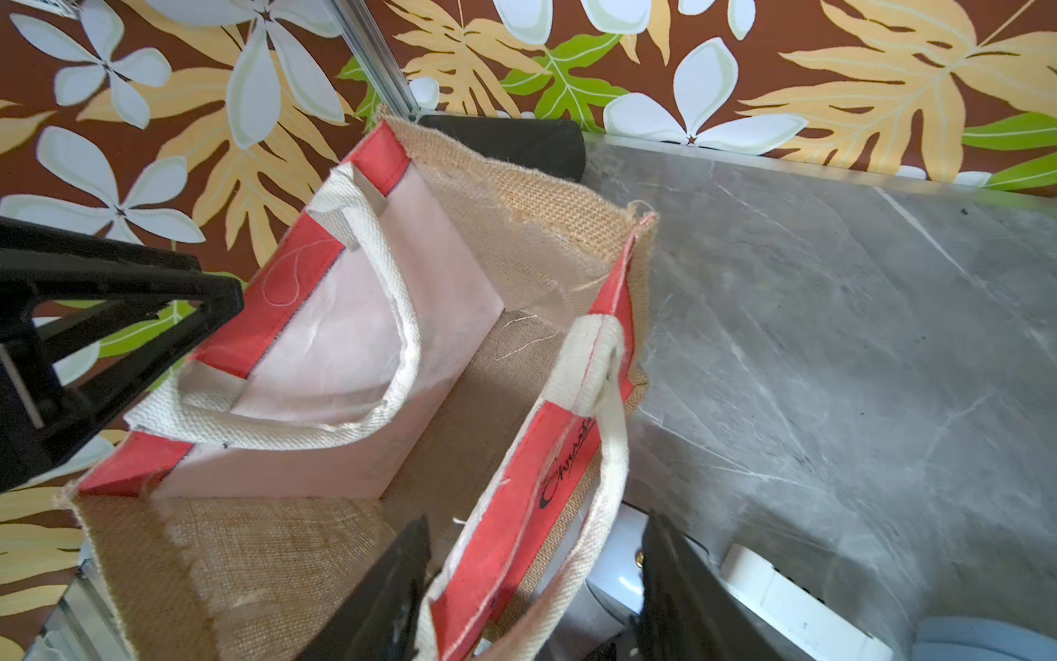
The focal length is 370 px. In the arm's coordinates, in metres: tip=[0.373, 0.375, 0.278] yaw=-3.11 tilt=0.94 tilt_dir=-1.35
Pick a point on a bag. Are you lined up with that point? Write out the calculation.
Bag: pixel (229, 574)
Spot straight below the gripper: (603, 530)
Error right in the picture ≈ -0.187 m
Error up in the picture ≈ -0.020 m
Picture right, in the arm's axes = (cos(yaw), sin(yaw)) = (cos(-3.11), sin(-3.11)) = (-1.000, -0.032)
Picture up, in the arm's axes = (-sin(yaw), cos(yaw)) = (0.032, -1.000)
Move = error right · picture right + error up · picture up = -0.187 · (-1.000, -0.032) + (-0.020) · (0.032, -1.000) = (0.186, 0.026) m
Target = tip + move = (0.373, 0.375) + (0.186, 0.026) = (0.559, 0.401) m
Length of the move = √(0.186² + 0.026²) = 0.188 m
Lined up (within 0.02 m)? 0.188 ≥ 0.02, so no
